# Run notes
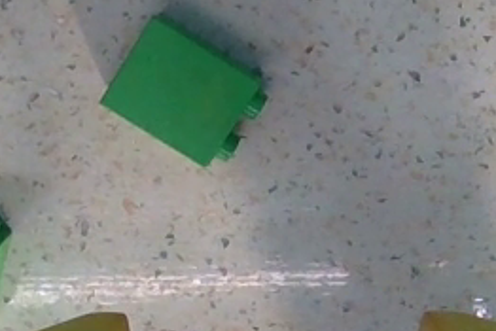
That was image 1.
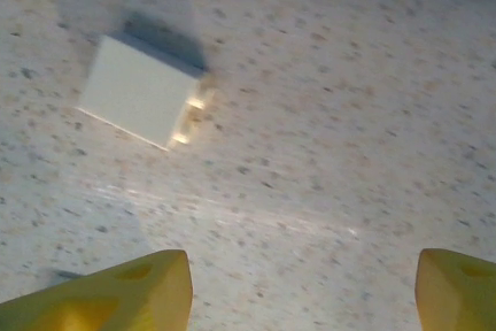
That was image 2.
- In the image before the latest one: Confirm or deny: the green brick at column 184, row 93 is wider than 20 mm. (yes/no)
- yes
